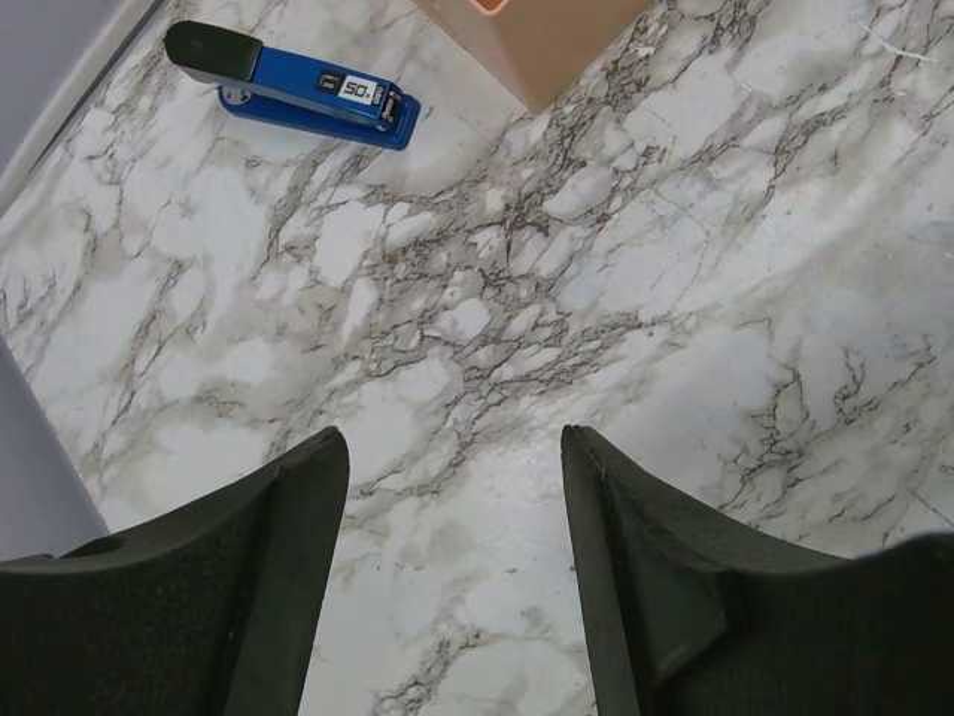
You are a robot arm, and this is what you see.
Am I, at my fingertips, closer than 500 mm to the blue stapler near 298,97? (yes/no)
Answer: Yes
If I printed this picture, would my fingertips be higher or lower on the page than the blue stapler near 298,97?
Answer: Lower
